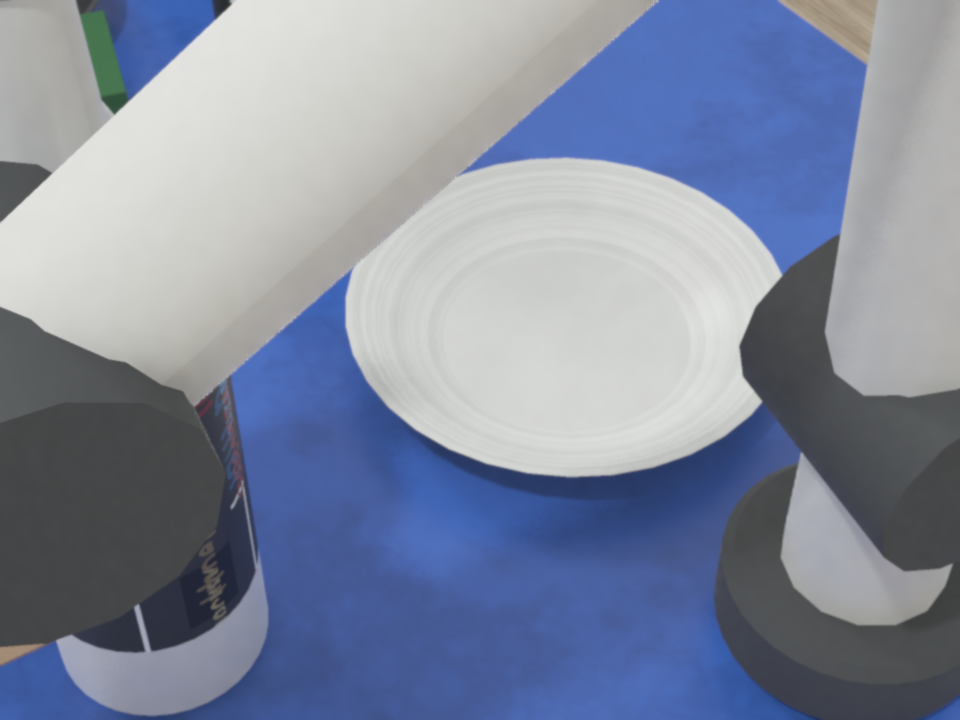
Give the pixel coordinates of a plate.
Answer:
(563, 317)

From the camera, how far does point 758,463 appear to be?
0.67m

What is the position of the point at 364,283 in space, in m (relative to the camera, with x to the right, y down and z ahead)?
(-0.049, -0.032, 0.709)

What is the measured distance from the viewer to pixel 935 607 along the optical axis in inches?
22.94

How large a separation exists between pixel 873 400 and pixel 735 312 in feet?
0.70

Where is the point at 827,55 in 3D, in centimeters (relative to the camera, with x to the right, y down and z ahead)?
(17.6, -15.5, 85.4)

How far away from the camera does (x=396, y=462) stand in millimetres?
672

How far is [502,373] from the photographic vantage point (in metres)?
0.70

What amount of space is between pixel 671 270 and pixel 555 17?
1.359 ft

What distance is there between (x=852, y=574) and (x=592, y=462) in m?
0.12

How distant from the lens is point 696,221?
2.430 feet

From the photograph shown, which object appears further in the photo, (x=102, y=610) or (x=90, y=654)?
(x=90, y=654)

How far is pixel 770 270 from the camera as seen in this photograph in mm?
713

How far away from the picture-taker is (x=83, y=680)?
1.935ft

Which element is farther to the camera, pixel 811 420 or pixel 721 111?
pixel 721 111

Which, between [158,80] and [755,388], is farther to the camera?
[755,388]

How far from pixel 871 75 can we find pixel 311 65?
17.3 centimetres

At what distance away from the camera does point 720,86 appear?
83.7cm
